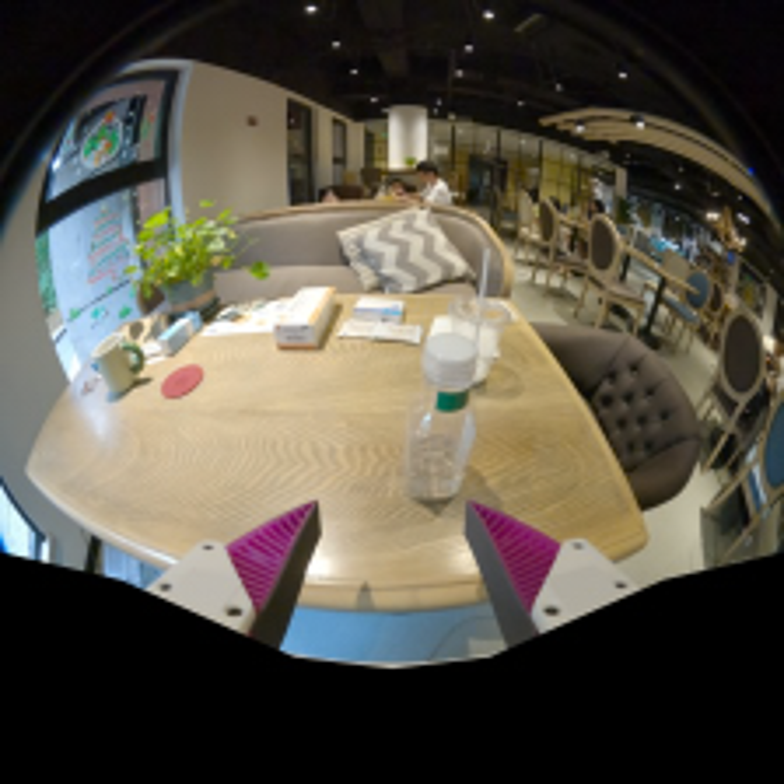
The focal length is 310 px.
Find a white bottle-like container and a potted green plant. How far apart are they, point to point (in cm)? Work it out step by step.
White bottle-like container: pixel (442, 428), depth: about 24.1 cm
Potted green plant: pixel (180, 260), depth: about 48.6 cm
Difference across the image: about 57.9 cm
Depth difference = 48.6 - 24.1 = 24.5 cm
Total distance = sqrt(difference across the image^2 + depth difference^2) = sqrt(57.9^2 + 24.5^2) = 62.9 cm
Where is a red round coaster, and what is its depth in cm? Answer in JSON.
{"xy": [180, 383], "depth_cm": 43.2}
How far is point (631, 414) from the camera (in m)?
0.635
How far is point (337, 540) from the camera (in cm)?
26.0
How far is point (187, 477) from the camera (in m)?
0.297
